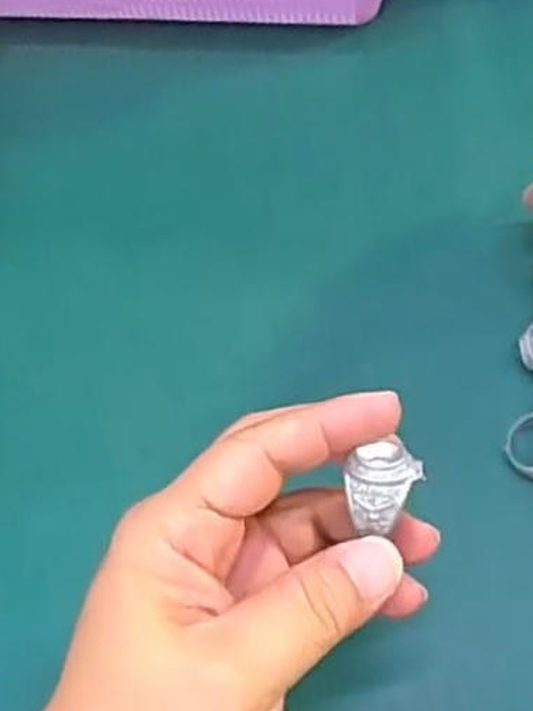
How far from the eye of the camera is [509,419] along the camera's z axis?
1.165 feet

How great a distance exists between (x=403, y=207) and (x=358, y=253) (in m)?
0.03

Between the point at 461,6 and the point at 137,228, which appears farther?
the point at 461,6

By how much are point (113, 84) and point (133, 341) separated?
0.481ft

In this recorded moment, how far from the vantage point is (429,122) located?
43.0 cm

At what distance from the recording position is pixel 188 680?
0.22m

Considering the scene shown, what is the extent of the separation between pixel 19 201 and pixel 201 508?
240mm

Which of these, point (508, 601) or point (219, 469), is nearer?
point (219, 469)

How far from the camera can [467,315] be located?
0.38 metres

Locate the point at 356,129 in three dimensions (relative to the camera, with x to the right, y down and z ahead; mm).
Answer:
(43, -107, 429)

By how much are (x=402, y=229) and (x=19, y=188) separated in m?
0.18

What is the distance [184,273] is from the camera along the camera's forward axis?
1.336ft

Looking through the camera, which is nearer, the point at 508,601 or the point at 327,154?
the point at 508,601

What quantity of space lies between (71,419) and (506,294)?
0.617 ft

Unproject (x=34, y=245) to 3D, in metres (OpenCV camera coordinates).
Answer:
(-0.106, -0.051, 0.416)

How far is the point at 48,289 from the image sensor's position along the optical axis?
1.333 ft

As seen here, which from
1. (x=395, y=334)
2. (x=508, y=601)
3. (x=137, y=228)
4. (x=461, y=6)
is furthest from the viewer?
(x=461, y=6)

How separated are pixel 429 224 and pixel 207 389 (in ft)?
0.40

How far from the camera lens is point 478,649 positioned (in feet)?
1.07

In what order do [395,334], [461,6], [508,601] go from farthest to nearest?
[461,6] → [395,334] → [508,601]

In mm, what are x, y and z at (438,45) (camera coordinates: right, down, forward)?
(86, -155, 451)

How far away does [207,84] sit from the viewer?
448mm

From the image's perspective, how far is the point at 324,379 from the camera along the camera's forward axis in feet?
1.24
